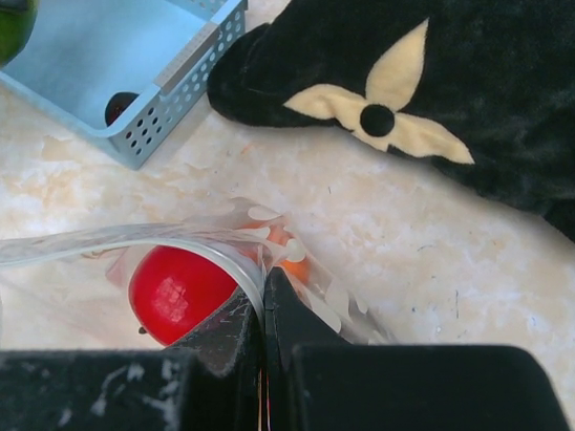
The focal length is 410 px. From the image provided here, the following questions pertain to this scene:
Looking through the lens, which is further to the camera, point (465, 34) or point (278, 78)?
point (278, 78)

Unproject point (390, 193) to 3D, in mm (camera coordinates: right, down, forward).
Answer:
(98, -21, 394)

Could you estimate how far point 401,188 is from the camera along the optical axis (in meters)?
0.396

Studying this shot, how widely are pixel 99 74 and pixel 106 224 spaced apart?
0.172m

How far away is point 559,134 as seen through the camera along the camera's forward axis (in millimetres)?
288

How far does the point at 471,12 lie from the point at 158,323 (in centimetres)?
27.9

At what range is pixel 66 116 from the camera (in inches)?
12.83

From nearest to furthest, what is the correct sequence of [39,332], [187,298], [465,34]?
1. [187,298]
2. [465,34]
3. [39,332]

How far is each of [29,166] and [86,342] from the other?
0.189 meters

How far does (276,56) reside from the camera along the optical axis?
0.336 meters

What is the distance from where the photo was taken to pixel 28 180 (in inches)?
15.57

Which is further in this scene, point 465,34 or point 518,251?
point 518,251

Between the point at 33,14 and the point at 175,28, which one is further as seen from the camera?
the point at 175,28

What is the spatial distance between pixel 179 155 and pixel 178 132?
27 mm

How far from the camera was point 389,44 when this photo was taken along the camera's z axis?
0.296 meters

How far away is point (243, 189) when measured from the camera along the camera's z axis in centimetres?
39.5

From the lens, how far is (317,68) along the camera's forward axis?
0.332 meters

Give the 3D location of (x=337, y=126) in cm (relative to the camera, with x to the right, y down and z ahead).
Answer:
(5.0, -9.0, 41.8)

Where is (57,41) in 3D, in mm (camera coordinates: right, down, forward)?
(-258, -195, 450)

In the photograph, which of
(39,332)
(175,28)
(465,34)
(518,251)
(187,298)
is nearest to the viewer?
(187,298)

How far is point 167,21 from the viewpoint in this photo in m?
0.462

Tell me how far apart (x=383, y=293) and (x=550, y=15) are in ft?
0.761

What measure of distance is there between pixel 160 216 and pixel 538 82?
12.54 inches
